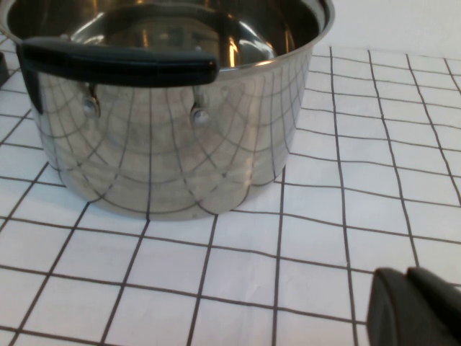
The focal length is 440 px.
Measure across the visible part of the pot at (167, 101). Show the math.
True span ≈ 18.1 cm
Opposite edges: (32, 109), (299, 109)
Span in the image = 299 - 32 = 267 px
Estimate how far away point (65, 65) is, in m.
0.17
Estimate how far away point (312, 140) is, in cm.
39.7
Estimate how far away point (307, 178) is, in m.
0.36
